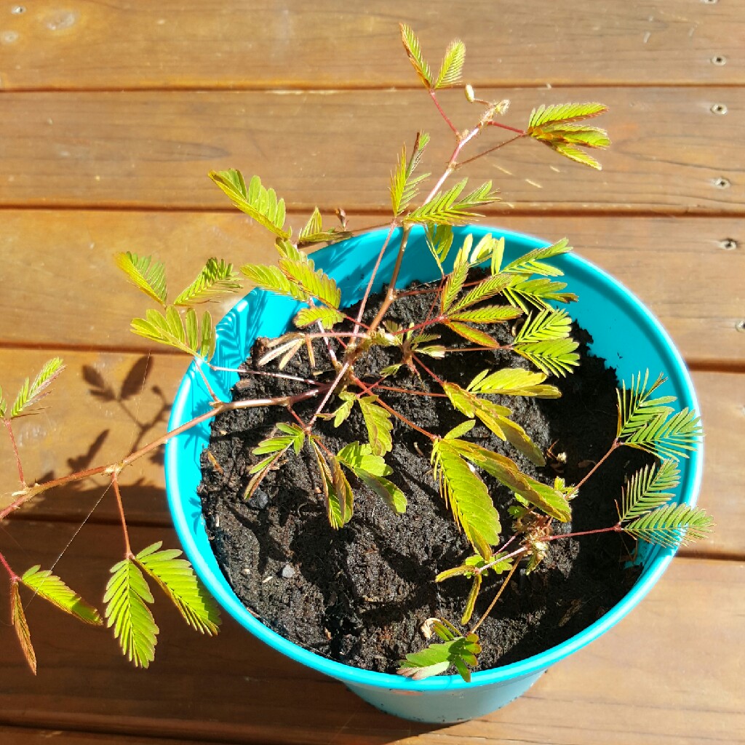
### Please tell me the depth of the thin stem located at 373,276 as seen from the camera. [inches] Digits only.
16.2

### Give me the range from the camera to the turquoise plastic pot located at 351,275. [inches] Digits only.
19.0

### Taking 30 inches as the threshold, is the plastic pot rim located at 452,679 beyond it from the camera? Reply YES or NO.
NO

### The fern-like leaflet located at 131,613 vs the surface at 447,531: is the first one farther from the camera? Reply YES or NO.
NO

### What margin of depth does the surface at 13,375 have over the surface at 676,430? [inches] Digits only.
7.4

